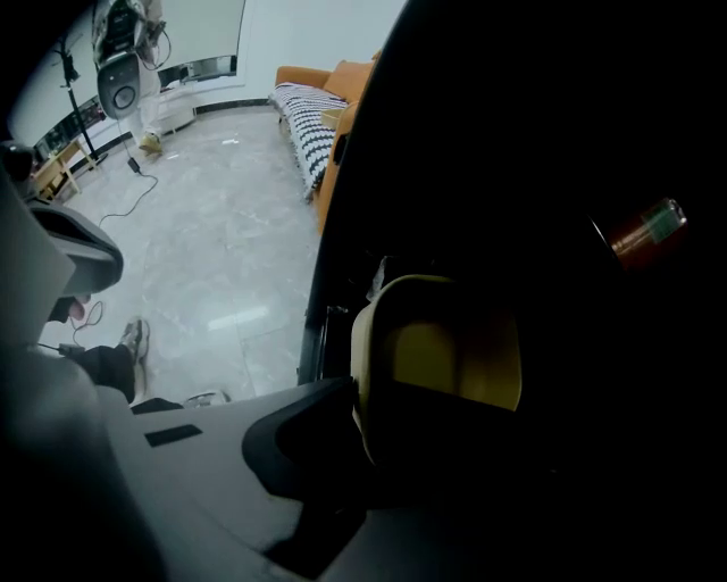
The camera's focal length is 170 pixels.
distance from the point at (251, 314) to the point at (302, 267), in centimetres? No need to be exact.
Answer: 25 cm
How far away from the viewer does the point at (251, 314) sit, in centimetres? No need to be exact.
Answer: 51 cm
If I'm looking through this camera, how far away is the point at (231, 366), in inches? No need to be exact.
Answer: 17 in
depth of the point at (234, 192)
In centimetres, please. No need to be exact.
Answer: 67 cm
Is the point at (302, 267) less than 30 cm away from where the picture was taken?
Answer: No
